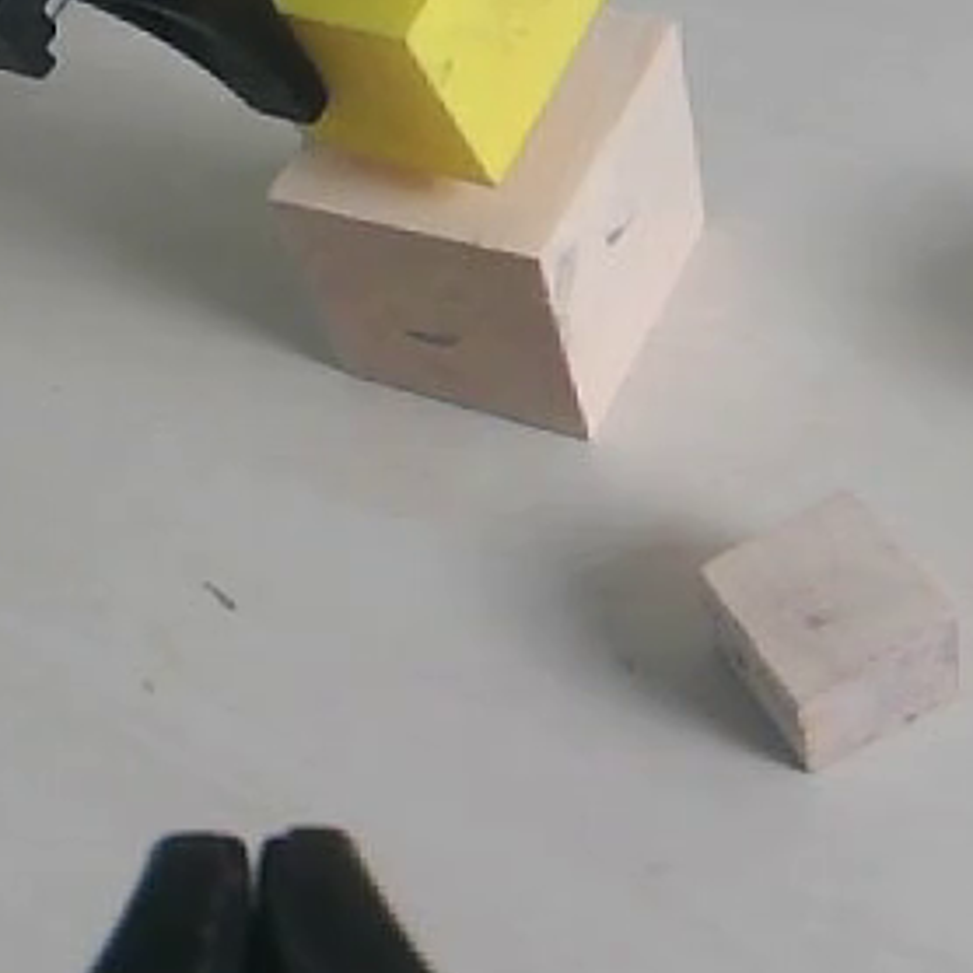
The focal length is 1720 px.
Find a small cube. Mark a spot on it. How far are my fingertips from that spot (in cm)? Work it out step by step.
Where the fingertips would meet: at (255, 968), depth ≈ 12.0 cm
Small cube: at (834, 628), depth ≈ 37.8 cm
Ahead = object depth − fingertip depth = 37.8 − 12.0 = 25.8 cm
Right of the fingertips ≈ 13.0 cm
Down from the fingertips ≈ -0.2 cm
Total distance = √(ahead² + right² + down²) = √(25.8² + 13.0² + (-0.2)²) = 28.9 cm
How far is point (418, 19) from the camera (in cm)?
37.2
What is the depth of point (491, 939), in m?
0.409
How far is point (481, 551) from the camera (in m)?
0.467
